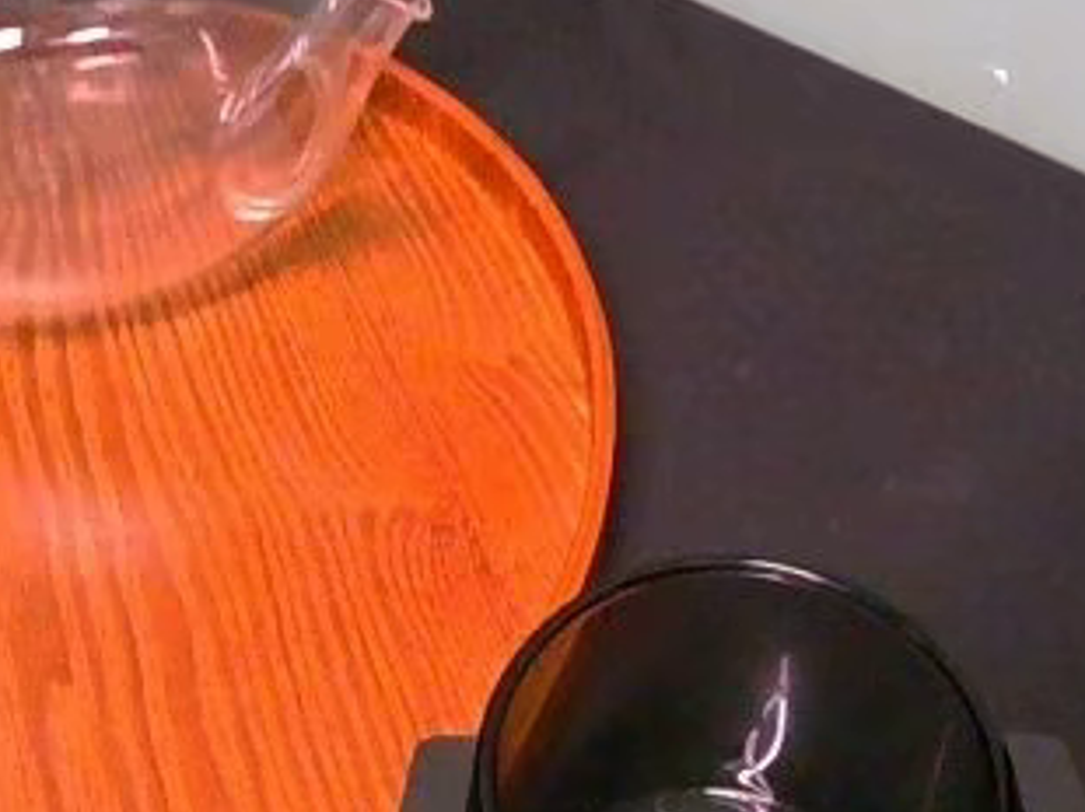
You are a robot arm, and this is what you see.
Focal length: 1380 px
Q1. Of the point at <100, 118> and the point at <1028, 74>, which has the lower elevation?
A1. It's the point at <1028, 74>.

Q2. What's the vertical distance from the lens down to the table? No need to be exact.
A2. The camera is at 20 cm.

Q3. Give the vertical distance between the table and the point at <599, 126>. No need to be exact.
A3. It's 0 cm up.

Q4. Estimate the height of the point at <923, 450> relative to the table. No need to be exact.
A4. It's 0 cm up.

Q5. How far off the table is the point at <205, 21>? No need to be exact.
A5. It's 7 cm up.

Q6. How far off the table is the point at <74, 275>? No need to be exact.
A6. Its height is 2 cm.

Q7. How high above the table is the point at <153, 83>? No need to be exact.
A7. It's 6 cm up.

